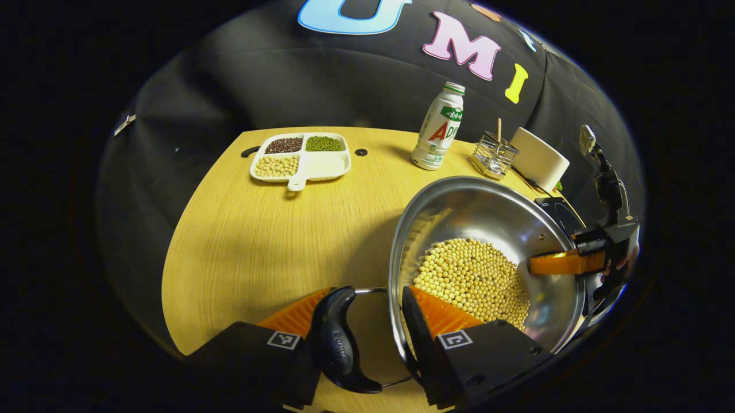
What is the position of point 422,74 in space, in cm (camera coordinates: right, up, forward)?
(15.9, 44.2, 37.3)

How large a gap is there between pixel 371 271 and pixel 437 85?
1.951ft

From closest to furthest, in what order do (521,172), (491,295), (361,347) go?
(361,347), (491,295), (521,172)

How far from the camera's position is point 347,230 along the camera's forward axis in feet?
0.688

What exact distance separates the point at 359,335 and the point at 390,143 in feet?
1.371

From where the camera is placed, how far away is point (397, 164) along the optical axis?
0.339 meters

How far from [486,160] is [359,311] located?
1.501 ft

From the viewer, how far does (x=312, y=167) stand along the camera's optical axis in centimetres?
25.8

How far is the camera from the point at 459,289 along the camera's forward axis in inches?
6.53

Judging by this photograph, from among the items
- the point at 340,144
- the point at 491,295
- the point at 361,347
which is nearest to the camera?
the point at 361,347

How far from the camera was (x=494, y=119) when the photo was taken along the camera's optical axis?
0.594 meters

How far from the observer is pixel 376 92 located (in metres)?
0.398

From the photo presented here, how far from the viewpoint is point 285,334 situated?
0.204 ft

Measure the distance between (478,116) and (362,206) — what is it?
0.722m

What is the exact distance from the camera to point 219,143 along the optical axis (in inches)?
13.43

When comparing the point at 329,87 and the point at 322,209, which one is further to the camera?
the point at 329,87

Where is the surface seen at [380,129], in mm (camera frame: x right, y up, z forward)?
(38, 259, 475)

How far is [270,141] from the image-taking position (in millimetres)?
304

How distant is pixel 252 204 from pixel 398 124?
0.476 m

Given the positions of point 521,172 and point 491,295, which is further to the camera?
point 521,172

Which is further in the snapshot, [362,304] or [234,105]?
[234,105]

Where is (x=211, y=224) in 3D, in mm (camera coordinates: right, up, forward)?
(-201, -22, 173)

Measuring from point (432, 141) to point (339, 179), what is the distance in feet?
0.619
